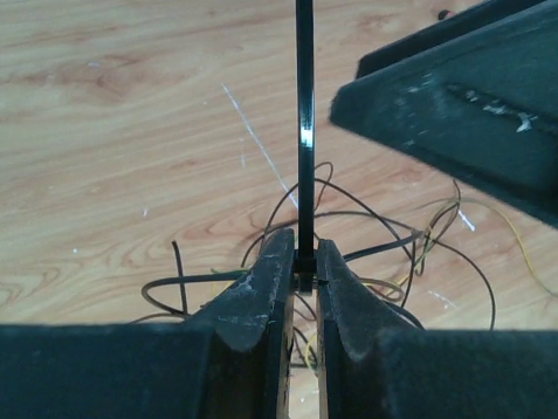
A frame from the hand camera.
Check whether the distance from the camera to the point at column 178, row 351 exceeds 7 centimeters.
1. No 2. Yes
1
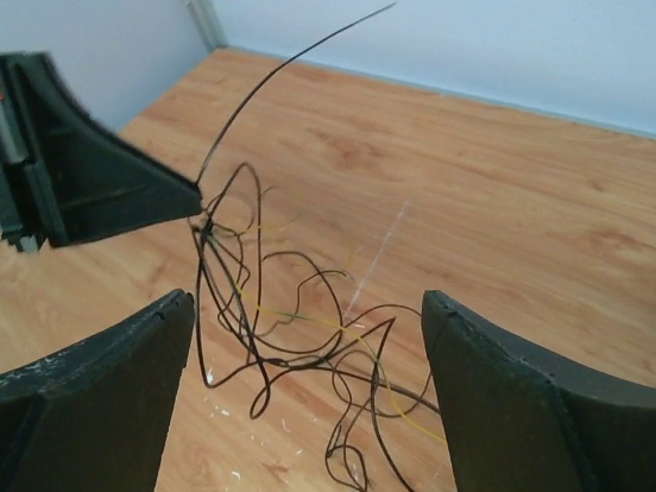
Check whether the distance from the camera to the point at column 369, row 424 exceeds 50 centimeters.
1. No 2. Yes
1
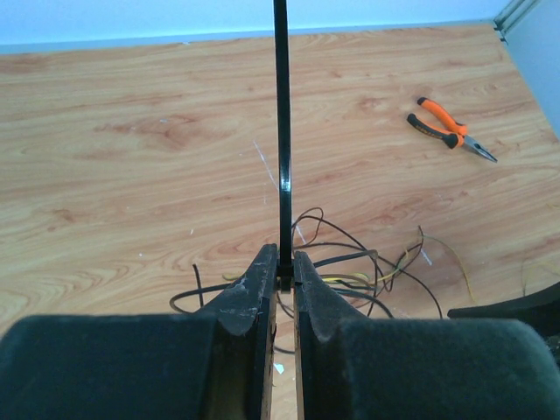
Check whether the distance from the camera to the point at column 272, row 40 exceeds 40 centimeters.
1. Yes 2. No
1
